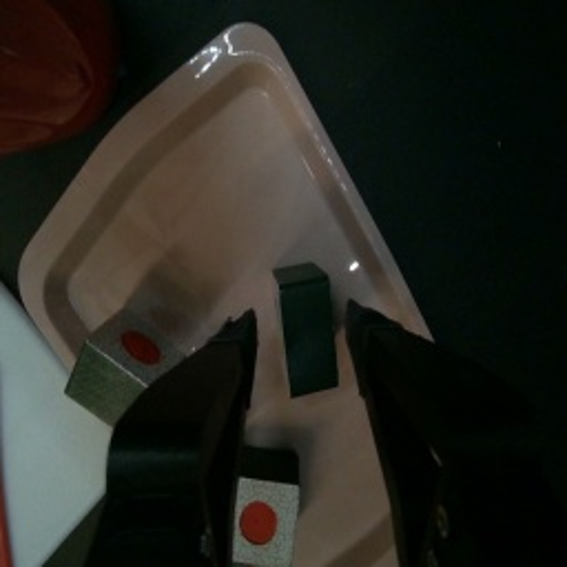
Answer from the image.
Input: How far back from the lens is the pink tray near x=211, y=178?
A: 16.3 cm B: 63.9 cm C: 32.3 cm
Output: A
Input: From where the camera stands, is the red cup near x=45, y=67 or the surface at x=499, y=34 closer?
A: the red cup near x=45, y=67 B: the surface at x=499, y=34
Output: A
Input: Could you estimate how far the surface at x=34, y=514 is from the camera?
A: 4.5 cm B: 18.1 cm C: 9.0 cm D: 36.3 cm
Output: B
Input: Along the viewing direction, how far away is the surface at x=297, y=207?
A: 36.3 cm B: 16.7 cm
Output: B
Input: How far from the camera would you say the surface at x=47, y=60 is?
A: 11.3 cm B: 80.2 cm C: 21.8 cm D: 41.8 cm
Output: A
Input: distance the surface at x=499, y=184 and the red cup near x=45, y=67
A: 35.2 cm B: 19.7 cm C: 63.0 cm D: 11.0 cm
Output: B
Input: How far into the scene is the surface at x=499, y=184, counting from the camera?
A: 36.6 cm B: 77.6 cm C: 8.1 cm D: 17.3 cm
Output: D
